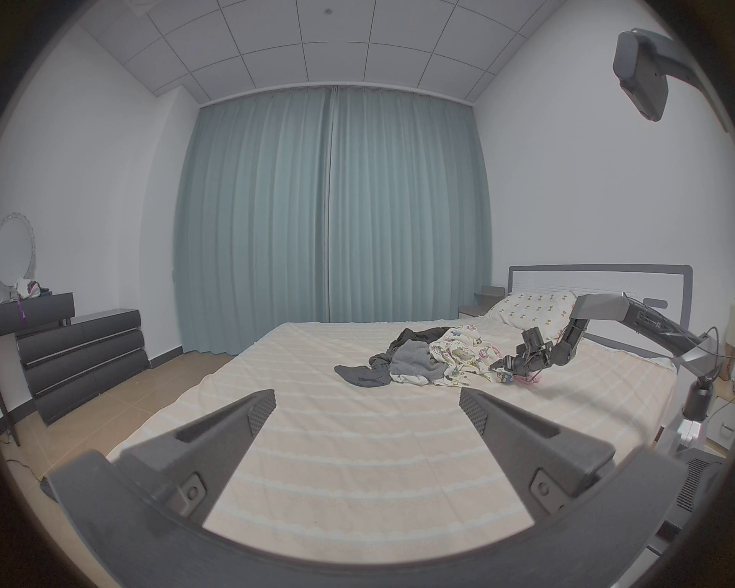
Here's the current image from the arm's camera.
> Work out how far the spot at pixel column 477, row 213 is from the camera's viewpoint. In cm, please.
182.5cm
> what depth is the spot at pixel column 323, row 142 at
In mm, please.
1595mm
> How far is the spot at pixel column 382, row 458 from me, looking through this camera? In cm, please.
32.2cm
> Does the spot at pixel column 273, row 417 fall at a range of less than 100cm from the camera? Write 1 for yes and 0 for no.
1
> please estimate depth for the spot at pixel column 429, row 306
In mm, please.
1831mm
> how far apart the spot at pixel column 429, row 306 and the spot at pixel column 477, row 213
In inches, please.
43.6in
